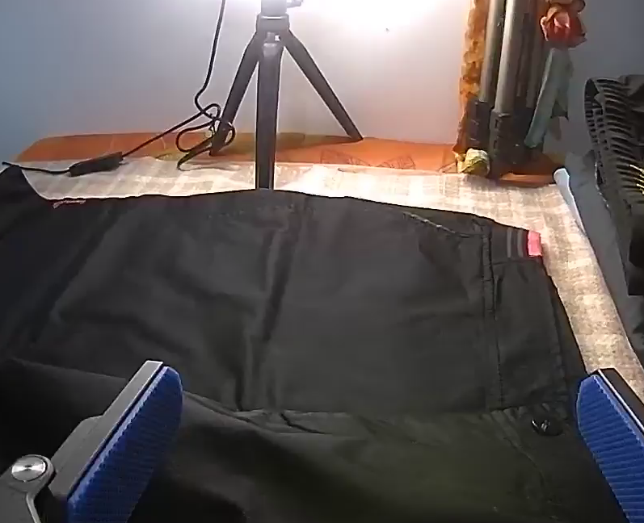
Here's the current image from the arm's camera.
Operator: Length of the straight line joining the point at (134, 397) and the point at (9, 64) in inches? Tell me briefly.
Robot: Approximately 29.6 in.
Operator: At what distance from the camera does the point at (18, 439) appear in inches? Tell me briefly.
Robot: The point at (18, 439) sits about 9.5 in away.
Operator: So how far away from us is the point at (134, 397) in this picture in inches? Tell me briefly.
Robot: That's 3.8 in.
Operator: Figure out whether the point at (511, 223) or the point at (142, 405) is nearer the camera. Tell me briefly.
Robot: Should be the point at (142, 405).
